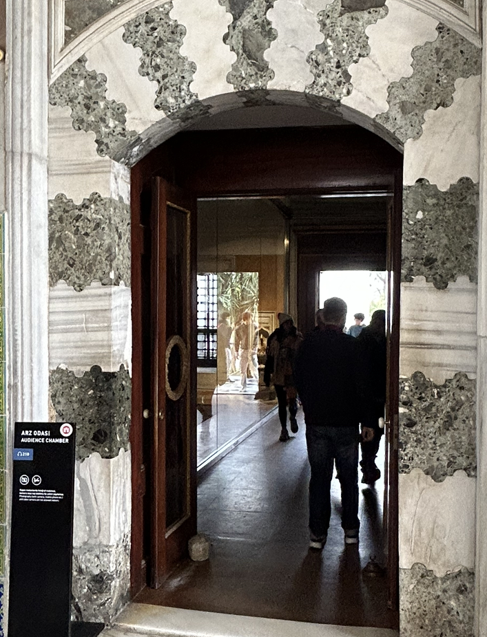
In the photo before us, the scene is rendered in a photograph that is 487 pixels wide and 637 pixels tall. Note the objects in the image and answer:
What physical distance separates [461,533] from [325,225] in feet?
30.2

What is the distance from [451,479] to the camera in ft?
9.60

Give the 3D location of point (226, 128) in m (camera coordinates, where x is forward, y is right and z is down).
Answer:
(4.23, -0.10, -1.12)

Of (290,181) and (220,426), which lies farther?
(220,426)

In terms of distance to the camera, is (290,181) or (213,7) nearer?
(213,7)

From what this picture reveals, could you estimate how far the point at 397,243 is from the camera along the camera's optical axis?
11.8 ft

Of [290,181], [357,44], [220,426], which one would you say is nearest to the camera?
[357,44]

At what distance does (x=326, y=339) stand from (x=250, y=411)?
209 inches

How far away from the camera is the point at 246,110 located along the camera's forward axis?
156 inches

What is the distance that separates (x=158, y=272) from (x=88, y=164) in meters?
0.71

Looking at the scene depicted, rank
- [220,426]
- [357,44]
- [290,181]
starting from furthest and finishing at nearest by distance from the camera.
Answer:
[220,426]
[290,181]
[357,44]

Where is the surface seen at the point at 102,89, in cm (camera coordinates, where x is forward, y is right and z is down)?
(325, -63, -103)

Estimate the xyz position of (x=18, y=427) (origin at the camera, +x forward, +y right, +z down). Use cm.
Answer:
(311, -96, 47)

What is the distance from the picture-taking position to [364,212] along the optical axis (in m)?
10.9

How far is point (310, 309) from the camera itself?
12.4m

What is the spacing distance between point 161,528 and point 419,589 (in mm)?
1485

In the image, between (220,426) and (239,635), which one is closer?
(239,635)

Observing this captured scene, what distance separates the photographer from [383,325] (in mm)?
5223

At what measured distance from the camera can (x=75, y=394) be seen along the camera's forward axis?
11.0 feet

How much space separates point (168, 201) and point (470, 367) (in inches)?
74.0

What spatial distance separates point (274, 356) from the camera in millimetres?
8985

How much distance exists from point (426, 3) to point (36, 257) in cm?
200

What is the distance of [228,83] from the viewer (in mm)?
3096
